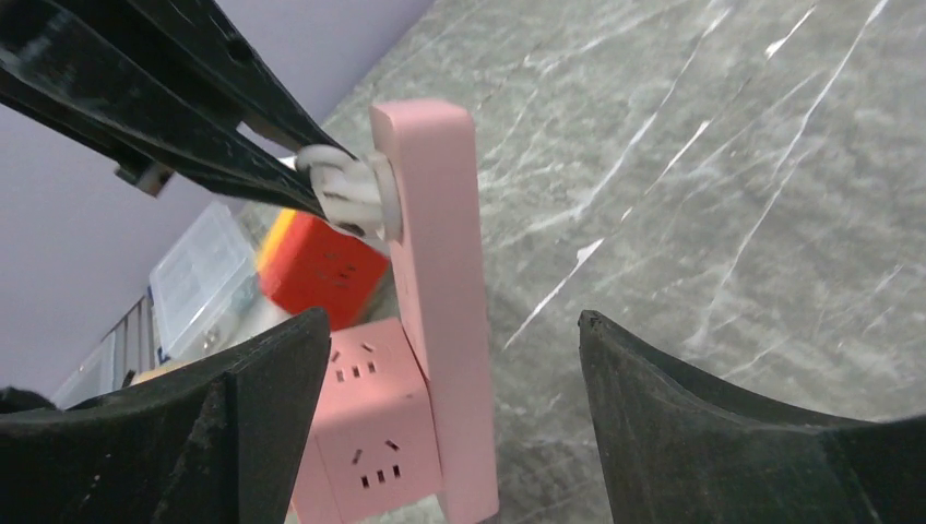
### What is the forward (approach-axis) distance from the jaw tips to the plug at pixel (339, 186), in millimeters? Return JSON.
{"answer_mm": 41}

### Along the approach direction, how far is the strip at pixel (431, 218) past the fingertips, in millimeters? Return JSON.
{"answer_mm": 30}

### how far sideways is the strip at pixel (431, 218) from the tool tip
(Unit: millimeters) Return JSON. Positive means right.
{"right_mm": -8}

